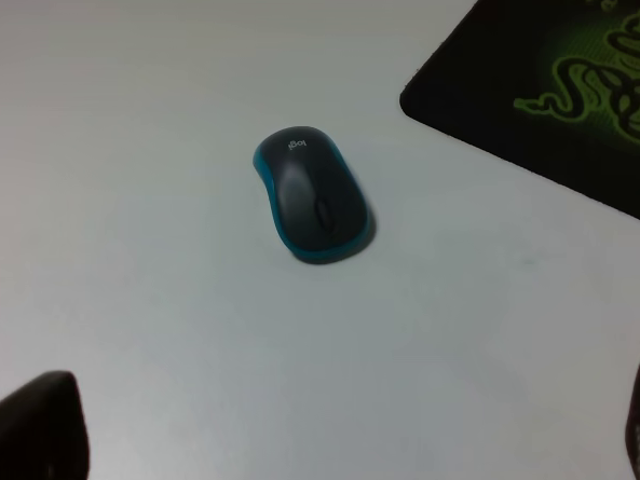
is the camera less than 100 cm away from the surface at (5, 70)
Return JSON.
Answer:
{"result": true}
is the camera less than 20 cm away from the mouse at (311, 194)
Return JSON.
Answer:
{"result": false}
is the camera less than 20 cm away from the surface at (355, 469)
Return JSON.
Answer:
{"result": false}
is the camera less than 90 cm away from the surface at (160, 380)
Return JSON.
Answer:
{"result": true}
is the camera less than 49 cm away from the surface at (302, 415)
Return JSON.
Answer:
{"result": true}
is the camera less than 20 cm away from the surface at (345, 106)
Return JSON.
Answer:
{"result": false}
